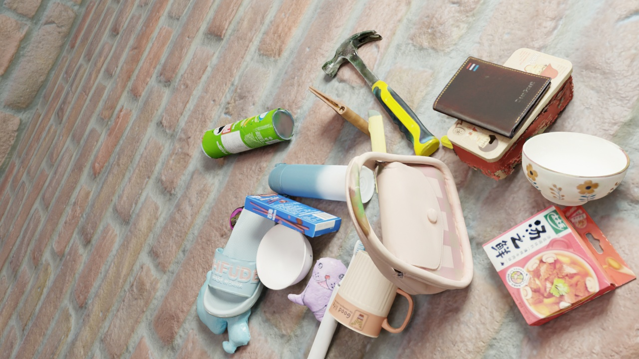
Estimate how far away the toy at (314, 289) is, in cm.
77.5
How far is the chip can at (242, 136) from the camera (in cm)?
101.2
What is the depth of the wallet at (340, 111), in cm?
82.7
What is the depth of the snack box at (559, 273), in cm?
56.3
